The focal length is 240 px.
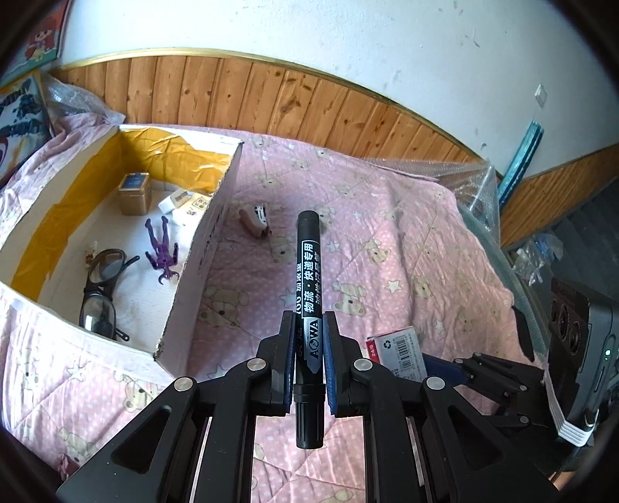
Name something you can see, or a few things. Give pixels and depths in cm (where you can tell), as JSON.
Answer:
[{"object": "pink bear-print bed", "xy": [387, 240], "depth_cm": 45.1}, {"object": "black marker", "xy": [308, 271], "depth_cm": 13.0}, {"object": "gold tin", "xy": [134, 194], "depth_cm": 27.6}, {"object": "stapler", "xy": [255, 221], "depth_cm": 35.3}, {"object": "white box", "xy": [201, 248]}]

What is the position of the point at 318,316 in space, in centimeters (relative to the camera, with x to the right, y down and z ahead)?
(0.6, 2.9, 11.4)

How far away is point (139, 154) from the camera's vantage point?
29.6 cm

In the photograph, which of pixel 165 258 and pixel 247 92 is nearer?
pixel 165 258

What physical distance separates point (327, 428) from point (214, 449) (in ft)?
0.73

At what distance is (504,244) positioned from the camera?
1.28 meters

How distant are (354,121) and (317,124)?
0.12 metres

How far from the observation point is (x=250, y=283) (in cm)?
30.4

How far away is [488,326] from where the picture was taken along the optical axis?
40.6 centimetres

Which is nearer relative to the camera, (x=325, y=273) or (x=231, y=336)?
(x=231, y=336)

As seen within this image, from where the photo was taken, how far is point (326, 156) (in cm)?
64.6

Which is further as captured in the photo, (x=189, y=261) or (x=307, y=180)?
(x=307, y=180)

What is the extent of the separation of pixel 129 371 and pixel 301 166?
0.54 metres

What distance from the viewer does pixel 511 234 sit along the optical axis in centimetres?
119.8

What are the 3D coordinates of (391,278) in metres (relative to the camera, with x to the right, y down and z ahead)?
(0.146, 0.037, 0.393)

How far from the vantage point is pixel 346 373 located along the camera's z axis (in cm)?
7.3

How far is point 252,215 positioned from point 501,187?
43.54 inches

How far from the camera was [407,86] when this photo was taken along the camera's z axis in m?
0.54
